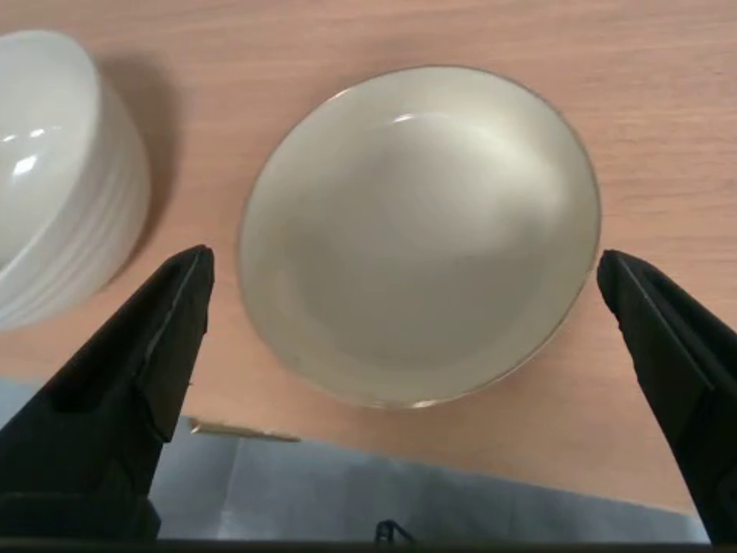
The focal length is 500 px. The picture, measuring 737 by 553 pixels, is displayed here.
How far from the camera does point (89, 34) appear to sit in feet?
1.19

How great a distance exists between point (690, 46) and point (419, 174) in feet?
0.43

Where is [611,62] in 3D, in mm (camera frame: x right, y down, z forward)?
(112, -99, 230)

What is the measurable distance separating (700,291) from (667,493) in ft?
0.24

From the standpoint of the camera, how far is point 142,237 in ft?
0.89

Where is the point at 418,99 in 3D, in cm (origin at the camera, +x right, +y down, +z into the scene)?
(2.3, -8.1, 22.9)

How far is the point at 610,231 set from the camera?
0.655 ft

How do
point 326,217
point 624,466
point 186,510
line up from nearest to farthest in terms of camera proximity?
point 624,466
point 326,217
point 186,510

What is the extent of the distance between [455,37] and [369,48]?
0.154 ft

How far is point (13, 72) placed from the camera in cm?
26.2

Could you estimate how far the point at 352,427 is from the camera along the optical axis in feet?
0.65

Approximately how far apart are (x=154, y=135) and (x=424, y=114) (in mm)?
166

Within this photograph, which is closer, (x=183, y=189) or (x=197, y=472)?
(x=183, y=189)

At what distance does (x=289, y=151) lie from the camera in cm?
24.3

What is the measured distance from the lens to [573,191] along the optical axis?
0.675 feet

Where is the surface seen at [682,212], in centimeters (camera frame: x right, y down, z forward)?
(12.2, -2.5, 19.5)

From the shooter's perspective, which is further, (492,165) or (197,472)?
(197,472)

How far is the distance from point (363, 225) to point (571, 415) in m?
0.12

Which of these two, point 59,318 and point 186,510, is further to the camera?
point 186,510

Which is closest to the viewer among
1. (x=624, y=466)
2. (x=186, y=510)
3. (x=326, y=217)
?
(x=624, y=466)

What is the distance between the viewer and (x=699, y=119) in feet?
0.68

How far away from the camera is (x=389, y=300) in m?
0.21

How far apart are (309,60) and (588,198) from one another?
17.5 centimetres
